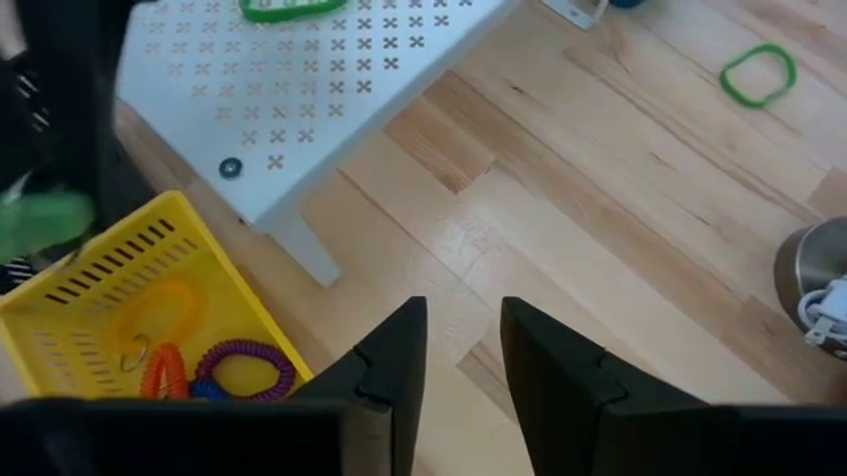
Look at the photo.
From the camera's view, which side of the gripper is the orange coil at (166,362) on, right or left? left
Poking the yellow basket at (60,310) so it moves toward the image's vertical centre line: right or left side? left
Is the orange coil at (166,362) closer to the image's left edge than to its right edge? yes
